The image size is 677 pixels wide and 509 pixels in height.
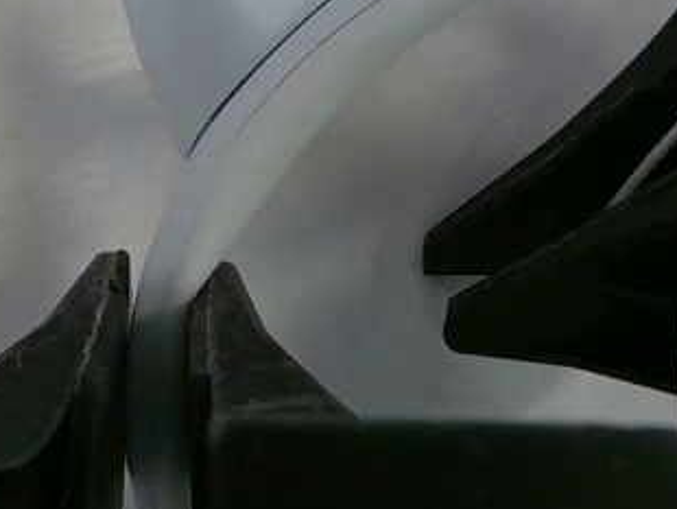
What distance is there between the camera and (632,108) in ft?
0.692

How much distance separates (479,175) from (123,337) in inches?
6.00

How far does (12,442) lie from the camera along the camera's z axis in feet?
0.232

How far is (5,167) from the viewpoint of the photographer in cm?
16.6

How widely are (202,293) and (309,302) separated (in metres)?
0.089

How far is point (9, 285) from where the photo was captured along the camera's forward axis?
167mm

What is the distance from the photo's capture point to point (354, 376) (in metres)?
0.219

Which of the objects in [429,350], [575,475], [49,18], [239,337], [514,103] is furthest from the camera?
[514,103]

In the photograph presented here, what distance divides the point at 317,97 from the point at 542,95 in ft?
0.530

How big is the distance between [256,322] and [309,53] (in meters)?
0.036

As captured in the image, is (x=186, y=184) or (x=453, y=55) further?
(x=453, y=55)

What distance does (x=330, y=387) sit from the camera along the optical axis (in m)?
0.215

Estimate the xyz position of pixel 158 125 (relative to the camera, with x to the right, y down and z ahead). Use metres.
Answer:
(-0.040, -0.029, 0.187)

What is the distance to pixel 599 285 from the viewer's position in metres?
0.195

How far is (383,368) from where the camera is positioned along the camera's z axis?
0.225 m

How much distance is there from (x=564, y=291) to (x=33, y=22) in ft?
0.419

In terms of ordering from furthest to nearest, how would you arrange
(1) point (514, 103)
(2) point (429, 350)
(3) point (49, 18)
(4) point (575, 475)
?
(1) point (514, 103)
(2) point (429, 350)
(3) point (49, 18)
(4) point (575, 475)

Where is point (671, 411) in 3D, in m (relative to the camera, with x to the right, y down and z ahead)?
(0.103, 0.049, 0.295)

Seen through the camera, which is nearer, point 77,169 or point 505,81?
point 77,169

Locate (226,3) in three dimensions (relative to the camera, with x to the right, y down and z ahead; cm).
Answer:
(-1.5, -3.4, 11.2)

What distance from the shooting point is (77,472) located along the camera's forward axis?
64mm

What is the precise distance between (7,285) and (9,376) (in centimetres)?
8.3

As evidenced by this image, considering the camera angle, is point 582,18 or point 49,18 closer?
point 49,18
